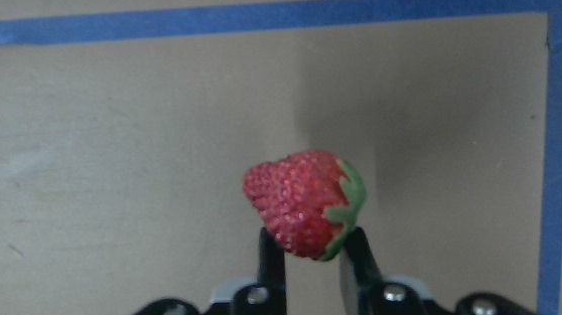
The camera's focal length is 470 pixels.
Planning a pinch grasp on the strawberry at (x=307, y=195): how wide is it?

1.3 inches

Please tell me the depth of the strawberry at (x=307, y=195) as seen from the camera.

That's 5.4 inches.

